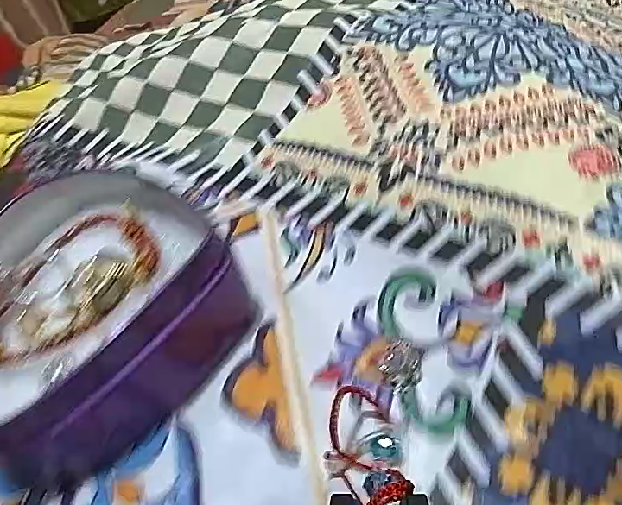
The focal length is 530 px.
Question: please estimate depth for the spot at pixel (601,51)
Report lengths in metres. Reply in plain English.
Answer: The spot at pixel (601,51) lies at roughly 0.179m from the camera.

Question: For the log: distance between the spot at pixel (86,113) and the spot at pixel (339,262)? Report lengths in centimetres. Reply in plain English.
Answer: A straight line from the spot at pixel (86,113) to the spot at pixel (339,262) would be 15.4cm long.

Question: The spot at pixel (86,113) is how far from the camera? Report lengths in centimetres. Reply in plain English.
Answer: Relative to the camera, the spot at pixel (86,113) sits at a depth of 23.3cm.

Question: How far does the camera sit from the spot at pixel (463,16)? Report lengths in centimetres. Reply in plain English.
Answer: The camera sees the spot at pixel (463,16) at a depth of 21.0cm.

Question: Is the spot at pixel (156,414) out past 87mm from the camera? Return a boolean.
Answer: true

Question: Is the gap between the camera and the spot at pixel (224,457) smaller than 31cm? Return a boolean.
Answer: true

